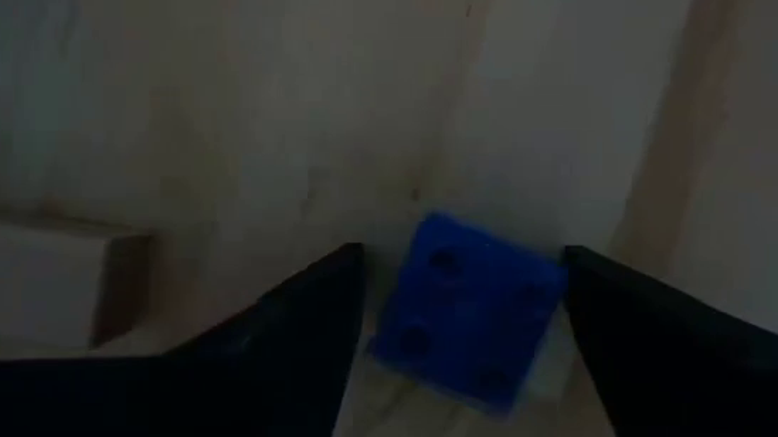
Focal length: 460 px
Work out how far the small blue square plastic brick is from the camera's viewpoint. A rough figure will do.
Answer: Approximately 9 cm
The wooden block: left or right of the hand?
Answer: Left
